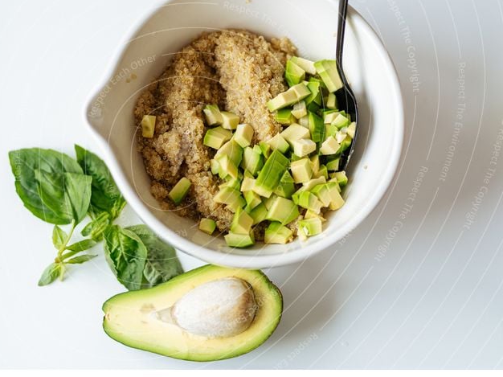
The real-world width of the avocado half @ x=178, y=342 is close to 57 millimeters.
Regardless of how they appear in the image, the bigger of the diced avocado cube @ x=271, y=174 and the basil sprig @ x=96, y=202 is the basil sprig.
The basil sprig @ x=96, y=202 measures 85 millimeters across.
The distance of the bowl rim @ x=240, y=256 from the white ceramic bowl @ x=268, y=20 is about 158 millimeters.
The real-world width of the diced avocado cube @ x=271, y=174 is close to 13 millimeters.
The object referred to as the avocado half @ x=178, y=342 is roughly 116 millimeters long.
